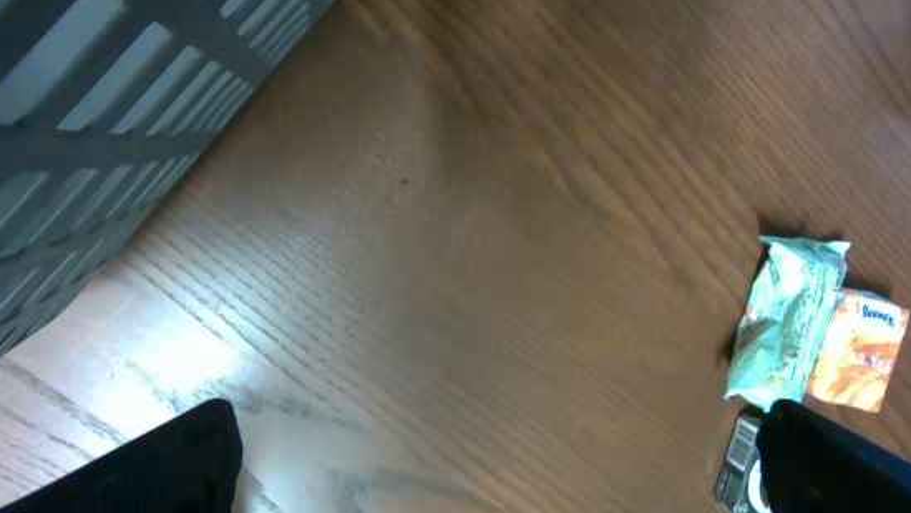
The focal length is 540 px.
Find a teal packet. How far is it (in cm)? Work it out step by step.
Position in the image: (795, 289)
Edge pixels: (763, 408), (807, 239)
Apparent span = √((807 − 763)² + (408 − 239)²) = 175 px
Actual span ≈ 10.9 cm
Distance from the camera = focal length × actual span ÷ apparent span = 540 × 10.9 ÷ 175 = 33.6 cm
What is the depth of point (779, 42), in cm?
34.0
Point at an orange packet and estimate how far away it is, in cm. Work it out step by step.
Position in the image: (865, 332)
Edge pixels: (841, 404), (877, 295)
Apparent span = √((877 − 841)² + (404 − 295)²) = 115 px
Actual span ≈ 7.5 cm
Distance from the camera = focal length × actual span ÷ apparent span = 540 × 7.5 ÷ 115 = 35.2 cm
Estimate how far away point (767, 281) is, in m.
0.340
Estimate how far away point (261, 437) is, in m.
0.296
